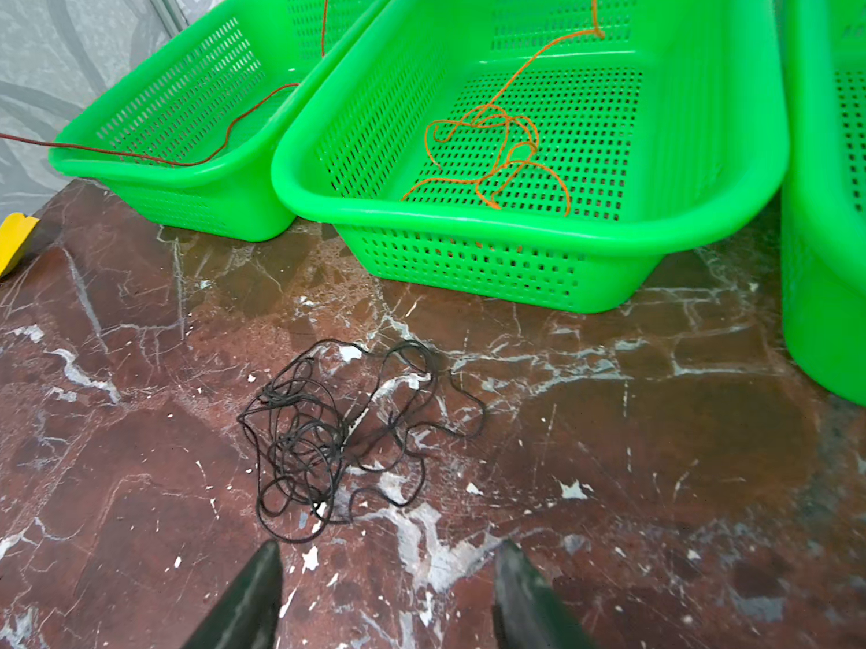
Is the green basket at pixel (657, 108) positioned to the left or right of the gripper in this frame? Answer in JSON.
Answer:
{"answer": "right"}
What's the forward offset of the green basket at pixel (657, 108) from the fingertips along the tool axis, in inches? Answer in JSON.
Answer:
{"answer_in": 11.9}
